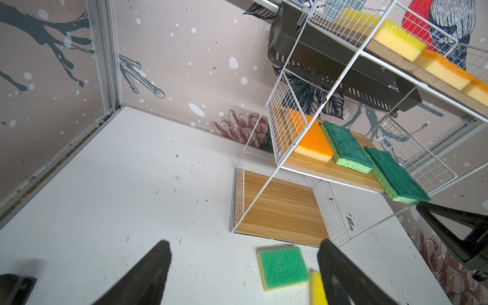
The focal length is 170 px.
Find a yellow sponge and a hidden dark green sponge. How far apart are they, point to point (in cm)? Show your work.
Yellow sponge: pixel (317, 293), depth ≈ 37.9 cm
Hidden dark green sponge: pixel (349, 157), depth ≈ 31.5 cm
Difference across the image ≈ 28.7 cm
Depth difference = 37.9 − 31.5 = 6.4 cm
Distance = √(difference across the image² + depth difference²) = √(28.7² + 6.4²) = 29.4 cm
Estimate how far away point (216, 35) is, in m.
0.489
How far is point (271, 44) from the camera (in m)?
0.392
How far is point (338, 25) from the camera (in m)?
0.247
